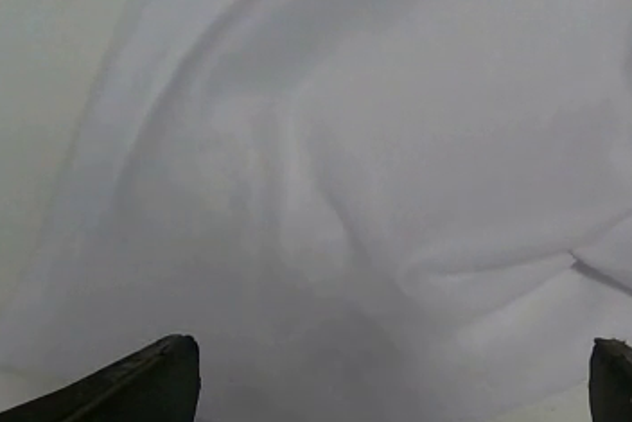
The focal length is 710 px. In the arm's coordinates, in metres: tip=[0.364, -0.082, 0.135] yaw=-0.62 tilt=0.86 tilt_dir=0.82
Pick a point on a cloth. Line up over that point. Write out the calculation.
Cloth: pixel (451, 110)
Going straight down, the gripper lands at: (360, 307)
Gap right in the picture ≈ 0.034 m
Gap up in the picture ≈ 0.073 m
Picture right, in the arm's axes = (cos(yaw), sin(yaw)) = (cos(-0.62), sin(-0.62)) = (0.814, -0.581)
Picture up, in the arm's axes = (-sin(yaw), cos(yaw)) = (0.581, 0.814)
Move = gap right · picture right + gap up · picture up = 0.034 · (0.814, -0.581) + 0.073 · (0.581, 0.814) = (0.070, 0.040) m
New position = tip + move = (0.364, -0.082) + (0.070, 0.040) = (0.434, -0.042) m
Length of the move = √(0.070² + 0.040²) = 0.081 m
Lined up to begin with (within 0.02 m)? 0.081 ≥ 0.02, so no
